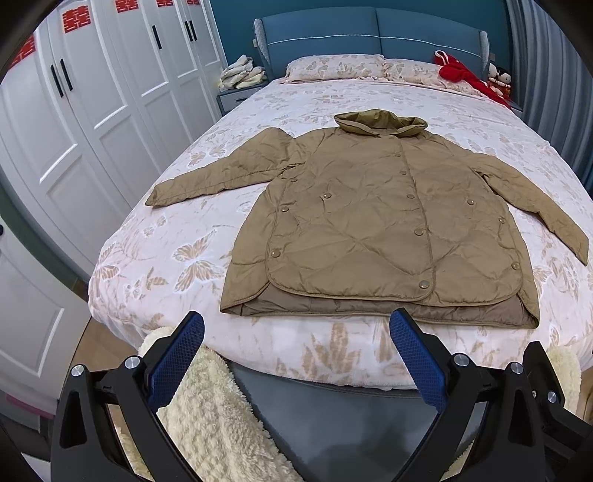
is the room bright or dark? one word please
bright
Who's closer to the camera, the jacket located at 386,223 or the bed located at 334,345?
bed
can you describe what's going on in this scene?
it's a bedroom seen from a gripper camera, with a quilted jacket spread out on a bed with patterned bedding. white wardrobes with red paper decorations stand on the left, and there's a blue headboard and curtain at the back. the two gripper fingers with blue pads reach in from the bottom.
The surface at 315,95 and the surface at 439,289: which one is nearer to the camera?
surface at 439,289
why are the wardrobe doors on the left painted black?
they're white, only the handles are black
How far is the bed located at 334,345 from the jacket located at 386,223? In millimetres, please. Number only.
191
